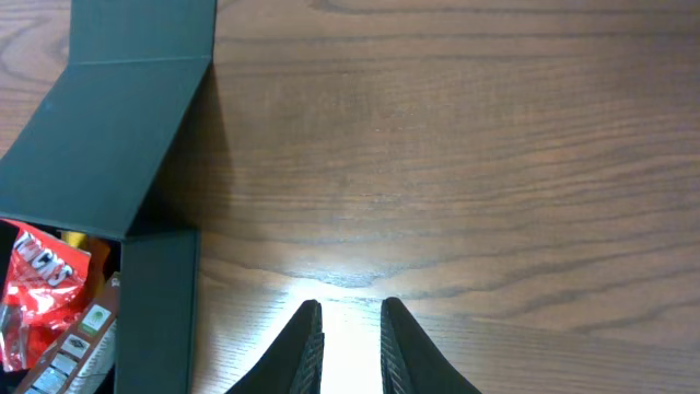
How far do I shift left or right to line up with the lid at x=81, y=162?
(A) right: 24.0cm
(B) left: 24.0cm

(B) left: 24.0cm

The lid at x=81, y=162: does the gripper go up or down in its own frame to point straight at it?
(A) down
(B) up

(A) down

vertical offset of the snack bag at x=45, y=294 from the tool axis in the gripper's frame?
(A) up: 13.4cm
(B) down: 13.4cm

(B) down: 13.4cm

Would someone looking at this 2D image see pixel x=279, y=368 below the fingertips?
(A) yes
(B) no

(A) yes

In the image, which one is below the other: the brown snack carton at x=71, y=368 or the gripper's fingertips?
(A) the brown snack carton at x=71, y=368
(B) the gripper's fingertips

(A) the brown snack carton at x=71, y=368

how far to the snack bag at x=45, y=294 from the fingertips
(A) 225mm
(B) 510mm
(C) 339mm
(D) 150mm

(C) 339mm

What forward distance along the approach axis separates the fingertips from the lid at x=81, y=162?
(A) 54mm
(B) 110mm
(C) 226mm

(C) 226mm

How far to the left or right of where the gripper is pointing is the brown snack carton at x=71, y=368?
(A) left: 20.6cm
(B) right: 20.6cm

(A) left: 20.6cm

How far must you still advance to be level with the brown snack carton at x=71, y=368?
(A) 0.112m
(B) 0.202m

(A) 0.112m

